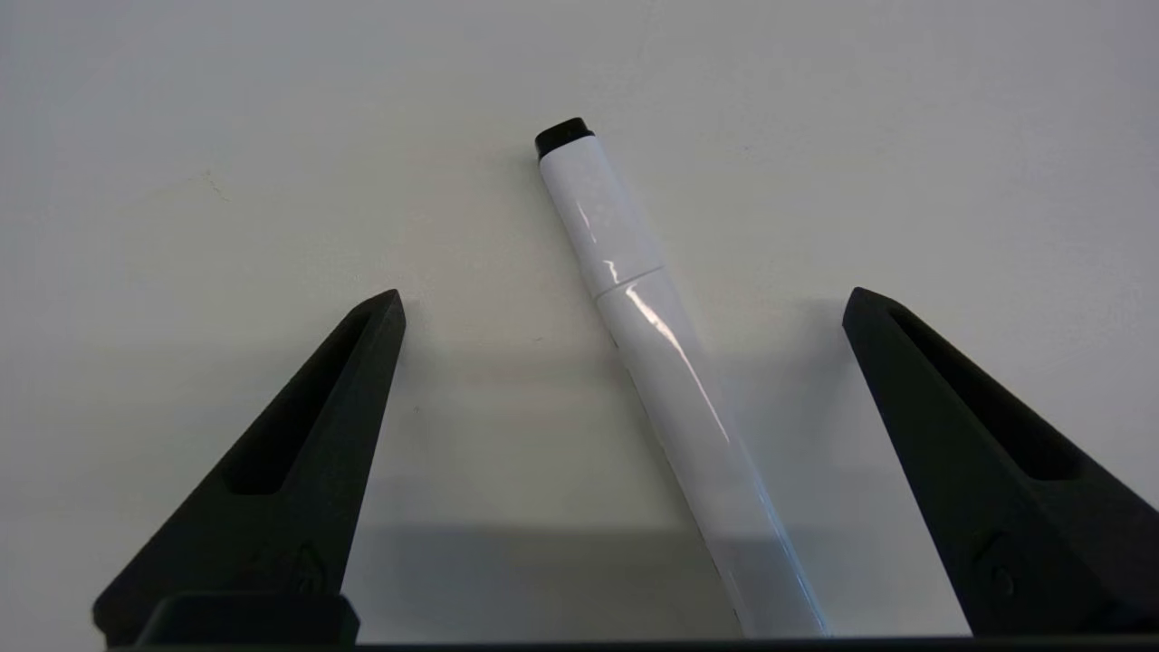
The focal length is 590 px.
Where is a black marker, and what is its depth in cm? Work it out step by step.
Position in the image: (669, 361)
Opposite edges: (641, 401), (713, 368)
Size in pixels = √((713 − 641)² + (401 − 368)²) = 79 px
True size ≈ 1.6 cm
Distance from the camera = focal length × true size ÷ size in pixels = 590 × 1.6 ÷ 79 = 11.9 cm
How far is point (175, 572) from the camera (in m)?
0.063
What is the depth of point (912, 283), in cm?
13.1
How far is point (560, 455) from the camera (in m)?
0.127
